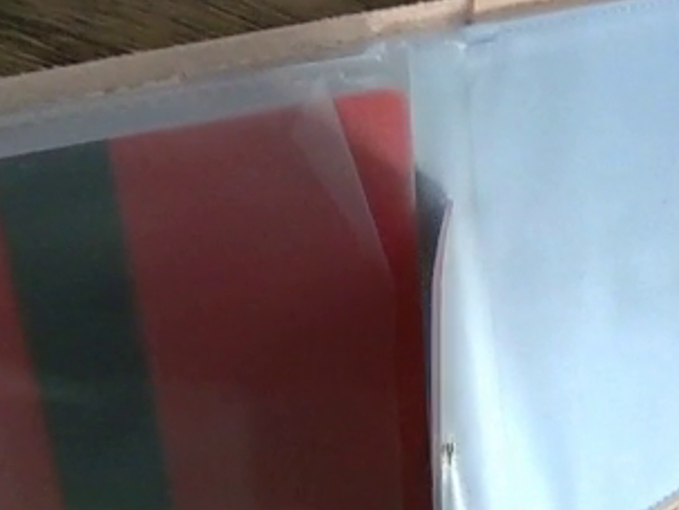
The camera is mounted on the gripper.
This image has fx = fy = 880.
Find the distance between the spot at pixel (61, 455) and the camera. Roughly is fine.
0.10 m.

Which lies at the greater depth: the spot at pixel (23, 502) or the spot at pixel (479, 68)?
The spot at pixel (479, 68).

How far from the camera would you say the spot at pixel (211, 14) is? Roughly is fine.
0.10 m.

